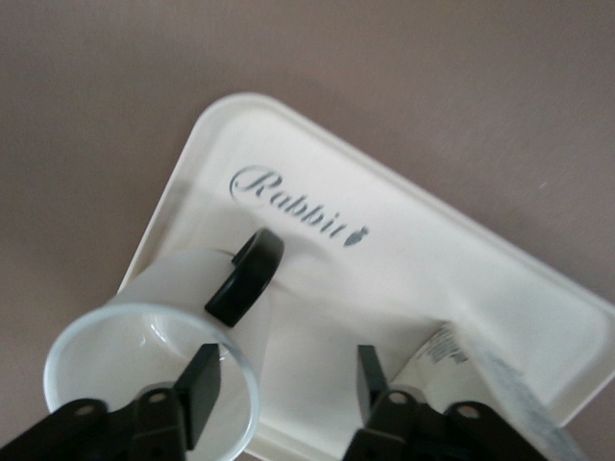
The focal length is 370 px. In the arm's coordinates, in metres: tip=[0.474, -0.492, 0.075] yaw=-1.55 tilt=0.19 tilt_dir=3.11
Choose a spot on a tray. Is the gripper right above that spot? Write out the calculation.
Tray: pixel (385, 264)
Going straight down, the gripper lands at: (295, 298)
Offset right in the image ≈ 0.056 m
Offset up in the image ≈ 0.023 m
Image right, in the arm's axes = (cos(yaw), sin(yaw)) = (cos(-1.55), sin(-1.55)) = (0.021, -1.000)
Image up, in the arm's axes = (-sin(yaw), cos(yaw)) = (1.000, 0.021)
Move = offset right × image right + offset up × image up = 0.056 × (0.021, -1.000) + 0.023 × (1.000, 0.021) = (0.024, -0.056) m
Target = tip + move = (0.474, -0.492) + (0.024, -0.056) = (0.498, -0.548) m
Length of the move = √(0.024² + (-0.056)²) = 0.061 m
Lined up (within 0.02 m)? 0.061 ≥ 0.02, so no
